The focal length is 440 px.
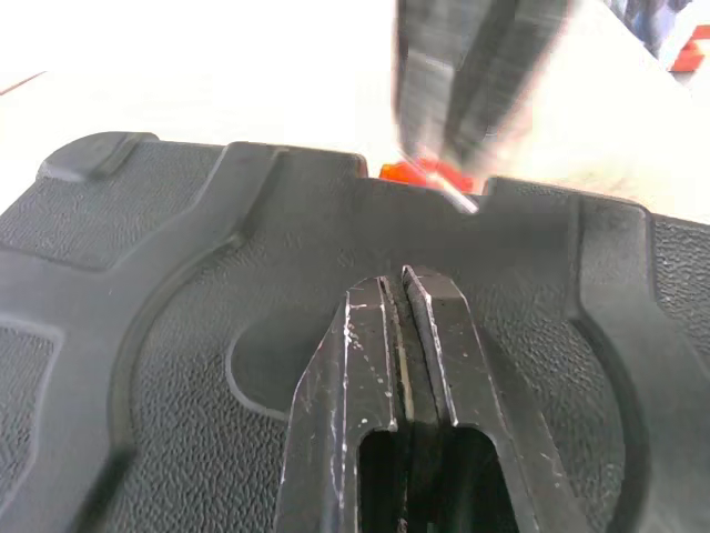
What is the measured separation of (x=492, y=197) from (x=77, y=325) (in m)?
0.109

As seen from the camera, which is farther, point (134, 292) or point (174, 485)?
point (134, 292)

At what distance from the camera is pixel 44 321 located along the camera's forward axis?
103 millimetres

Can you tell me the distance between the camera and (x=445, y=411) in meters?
0.057

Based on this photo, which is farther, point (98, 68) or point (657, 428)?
point (98, 68)

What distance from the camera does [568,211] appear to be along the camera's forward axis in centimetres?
11.8

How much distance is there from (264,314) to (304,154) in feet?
0.187

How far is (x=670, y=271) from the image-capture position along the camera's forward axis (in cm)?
11.1

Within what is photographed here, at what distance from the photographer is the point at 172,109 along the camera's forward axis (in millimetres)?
218

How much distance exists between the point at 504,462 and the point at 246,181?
102 mm

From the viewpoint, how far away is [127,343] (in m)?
0.093

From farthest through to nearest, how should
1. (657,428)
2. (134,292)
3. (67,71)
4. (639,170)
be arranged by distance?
(67,71) → (639,170) → (134,292) → (657,428)

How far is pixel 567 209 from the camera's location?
11.8 cm

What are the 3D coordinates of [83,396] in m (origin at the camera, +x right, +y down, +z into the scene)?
(-0.056, 0.027, 0.090)

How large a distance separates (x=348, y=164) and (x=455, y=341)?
0.083 metres

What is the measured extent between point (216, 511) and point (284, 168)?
0.091 m

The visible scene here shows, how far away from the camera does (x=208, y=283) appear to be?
0.345 ft

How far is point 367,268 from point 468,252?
26mm

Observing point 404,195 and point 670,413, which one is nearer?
point 670,413

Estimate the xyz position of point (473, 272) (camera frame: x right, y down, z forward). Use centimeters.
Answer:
(2.9, 0.1, 10.9)

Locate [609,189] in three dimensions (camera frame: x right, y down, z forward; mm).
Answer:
(103, -32, 176)

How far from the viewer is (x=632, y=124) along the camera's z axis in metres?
0.197

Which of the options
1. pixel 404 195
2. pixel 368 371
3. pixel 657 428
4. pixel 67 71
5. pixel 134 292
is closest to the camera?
pixel 368 371
